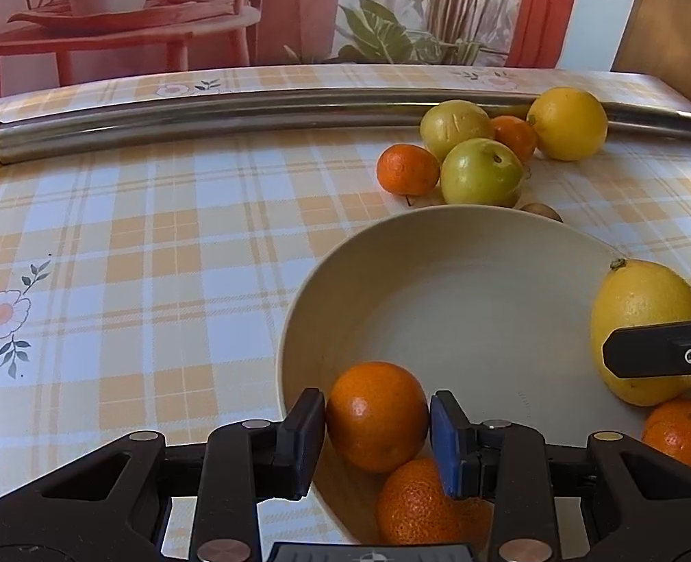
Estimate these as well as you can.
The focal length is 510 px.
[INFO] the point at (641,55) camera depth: 60.0 centimeters
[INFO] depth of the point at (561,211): 30.6 centimeters
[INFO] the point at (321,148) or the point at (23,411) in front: The point at (23,411)
